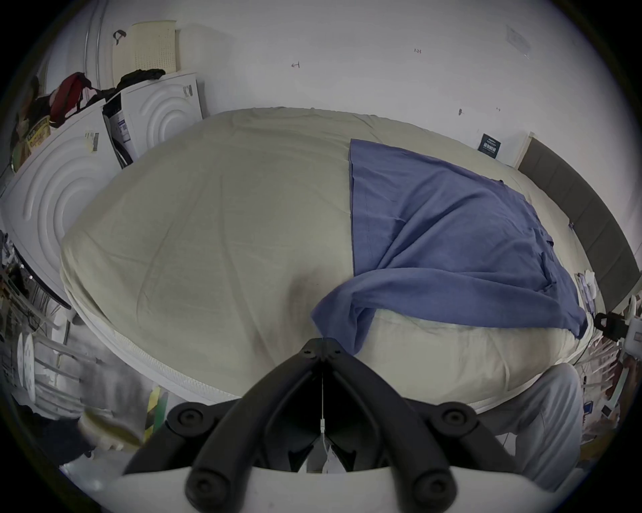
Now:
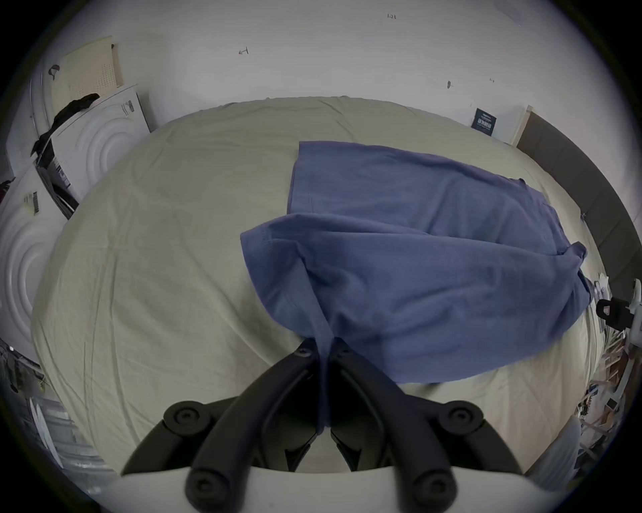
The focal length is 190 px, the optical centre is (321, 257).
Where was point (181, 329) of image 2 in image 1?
[293, 199]
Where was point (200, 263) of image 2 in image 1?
[303, 178]
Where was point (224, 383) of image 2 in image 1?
[322, 218]
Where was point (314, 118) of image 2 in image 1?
[354, 128]
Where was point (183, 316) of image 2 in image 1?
[295, 195]
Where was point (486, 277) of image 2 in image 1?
[455, 206]
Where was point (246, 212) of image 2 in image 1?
[327, 164]
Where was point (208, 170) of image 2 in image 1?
[291, 144]
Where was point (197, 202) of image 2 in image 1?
[290, 156]
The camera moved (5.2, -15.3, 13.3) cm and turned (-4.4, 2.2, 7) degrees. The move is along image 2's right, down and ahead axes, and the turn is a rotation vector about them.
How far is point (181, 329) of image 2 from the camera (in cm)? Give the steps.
In image 1: (293, 199)
Lens distortion: too large to triangulate
Estimated depth: about 11.8 cm
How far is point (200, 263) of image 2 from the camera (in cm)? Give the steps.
In image 1: (303, 178)
Lens distortion: too large to triangulate
Estimated depth: about 15.0 cm
